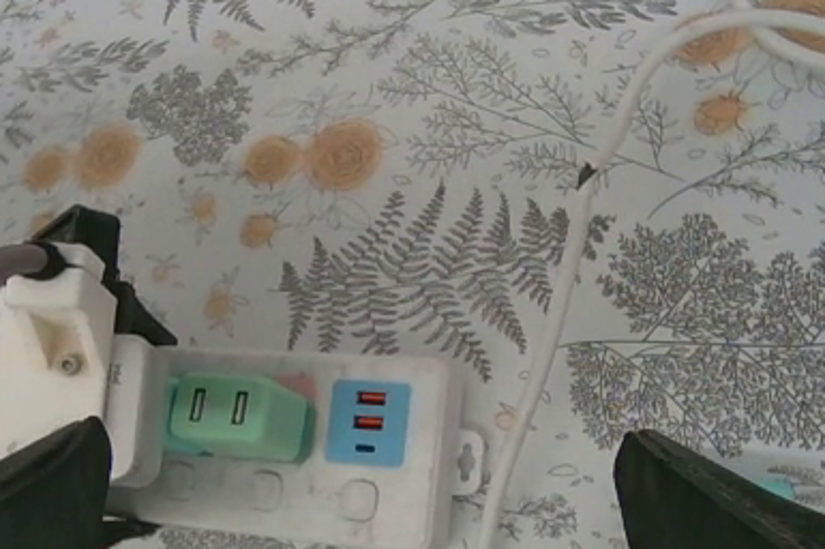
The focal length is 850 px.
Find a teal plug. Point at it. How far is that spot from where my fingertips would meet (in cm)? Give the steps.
Where the fingertips would meet: pixel (360, 446), depth ≈ 14.9 cm
Teal plug: pixel (226, 414), depth ≈ 31.4 cm
Ahead = object depth - fingertip depth = 31.4 - 14.9 = 16.5 cm
Right of the fingertips ≈ -5.2 cm
Down from the fingertips ≈ 1.0 cm
Total distance = √(ahead² + right² + down²) = √(16.5² + (-5.2)² + 1.0²) = 17.3 cm
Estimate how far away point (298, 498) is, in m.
0.342
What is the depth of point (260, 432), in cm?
30.9
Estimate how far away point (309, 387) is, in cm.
35.6
